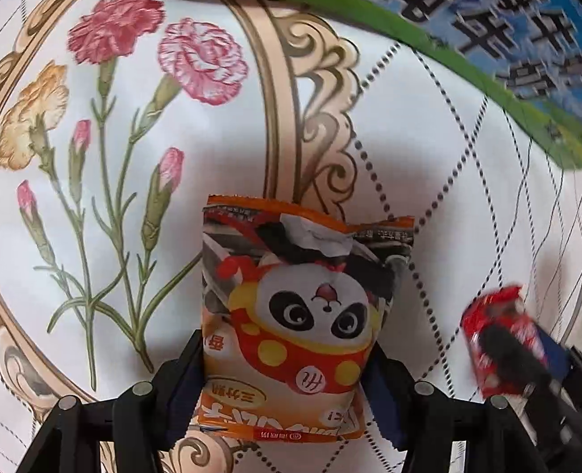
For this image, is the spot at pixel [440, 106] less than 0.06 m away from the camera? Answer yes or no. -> No
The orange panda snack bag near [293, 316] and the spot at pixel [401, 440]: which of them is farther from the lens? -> orange panda snack bag near [293, 316]
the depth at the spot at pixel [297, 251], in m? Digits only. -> 0.088
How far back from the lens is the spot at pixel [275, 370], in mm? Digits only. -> 93
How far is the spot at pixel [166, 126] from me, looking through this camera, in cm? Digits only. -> 11.1
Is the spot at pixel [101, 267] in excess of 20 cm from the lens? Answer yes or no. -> No
